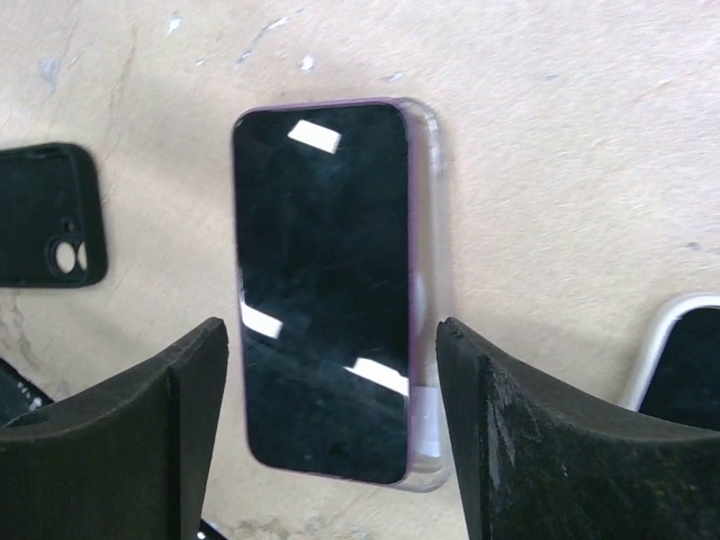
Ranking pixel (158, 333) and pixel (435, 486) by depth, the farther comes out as pixel (158, 333).
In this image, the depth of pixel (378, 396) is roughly 185 mm.
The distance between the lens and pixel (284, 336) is 193 mm.
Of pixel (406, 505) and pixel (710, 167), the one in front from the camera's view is pixel (710, 167).
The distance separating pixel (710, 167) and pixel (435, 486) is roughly 151 mm.
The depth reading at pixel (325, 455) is 195 mm.
